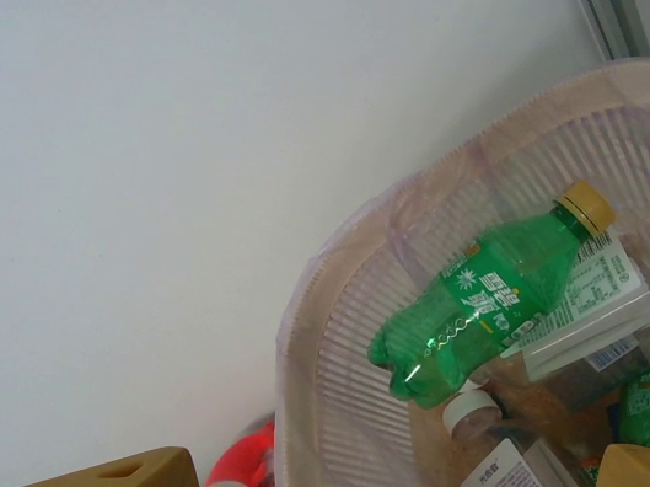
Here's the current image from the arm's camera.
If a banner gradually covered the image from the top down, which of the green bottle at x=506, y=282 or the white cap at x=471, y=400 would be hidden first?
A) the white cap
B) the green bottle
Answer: B
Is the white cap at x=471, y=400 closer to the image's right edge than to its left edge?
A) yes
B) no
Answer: A
